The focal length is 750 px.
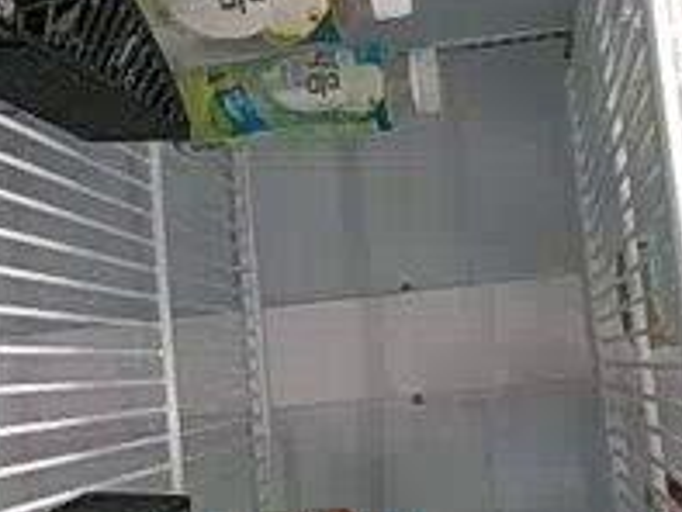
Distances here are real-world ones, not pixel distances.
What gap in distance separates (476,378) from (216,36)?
0.348 meters

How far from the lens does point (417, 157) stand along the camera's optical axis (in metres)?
0.634

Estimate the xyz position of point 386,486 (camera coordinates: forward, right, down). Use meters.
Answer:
(0.603, 0.038, 0.188)

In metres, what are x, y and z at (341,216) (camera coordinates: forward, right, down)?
(0.645, 0.003, -0.033)

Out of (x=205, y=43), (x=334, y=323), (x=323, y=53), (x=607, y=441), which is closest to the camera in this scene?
(x=205, y=43)

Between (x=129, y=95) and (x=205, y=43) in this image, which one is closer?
(x=129, y=95)

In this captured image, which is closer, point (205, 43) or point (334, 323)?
point (205, 43)

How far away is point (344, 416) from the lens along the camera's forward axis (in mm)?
616

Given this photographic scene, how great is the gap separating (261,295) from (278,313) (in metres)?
0.024

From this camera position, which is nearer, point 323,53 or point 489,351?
point 323,53

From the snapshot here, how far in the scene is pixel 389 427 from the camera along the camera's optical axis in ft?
1.991

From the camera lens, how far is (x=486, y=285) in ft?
1.954

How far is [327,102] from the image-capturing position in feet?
1.575

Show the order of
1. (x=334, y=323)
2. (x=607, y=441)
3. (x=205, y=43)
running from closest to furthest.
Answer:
(x=205, y=43), (x=607, y=441), (x=334, y=323)

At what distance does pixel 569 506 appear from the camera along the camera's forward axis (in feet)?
1.846

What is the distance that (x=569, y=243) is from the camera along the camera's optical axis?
590 mm

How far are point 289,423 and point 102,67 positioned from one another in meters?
0.505

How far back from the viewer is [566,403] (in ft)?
1.875

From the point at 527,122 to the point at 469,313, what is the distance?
6.45 inches

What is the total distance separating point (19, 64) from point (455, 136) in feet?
1.674

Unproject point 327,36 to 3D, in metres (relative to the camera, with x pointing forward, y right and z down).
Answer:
(0.354, -0.005, -0.099)

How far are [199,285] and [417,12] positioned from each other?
278 millimetres

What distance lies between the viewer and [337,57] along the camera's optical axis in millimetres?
480
